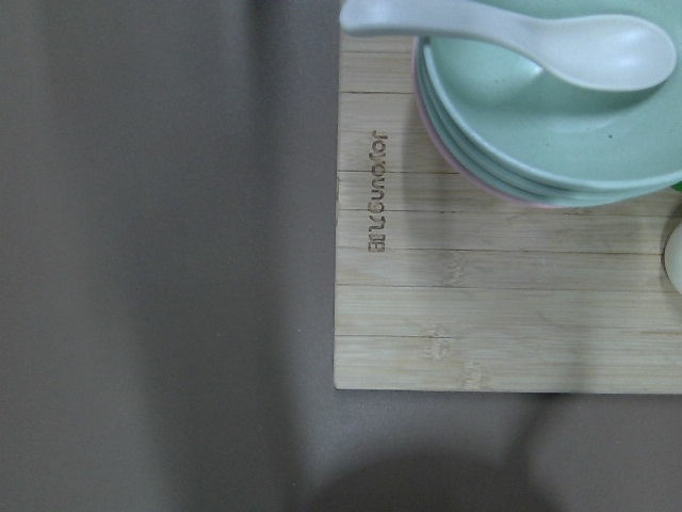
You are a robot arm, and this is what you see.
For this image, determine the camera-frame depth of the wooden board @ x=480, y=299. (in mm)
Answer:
296 millimetres.
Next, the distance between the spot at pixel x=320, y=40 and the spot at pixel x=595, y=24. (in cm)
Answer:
15.4 centimetres.
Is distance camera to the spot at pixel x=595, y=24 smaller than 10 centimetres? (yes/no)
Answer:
No.
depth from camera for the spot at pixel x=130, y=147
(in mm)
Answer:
305 millimetres.
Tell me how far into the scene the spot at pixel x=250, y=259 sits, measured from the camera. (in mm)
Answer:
311 millimetres.
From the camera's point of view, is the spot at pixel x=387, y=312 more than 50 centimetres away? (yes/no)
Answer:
No.
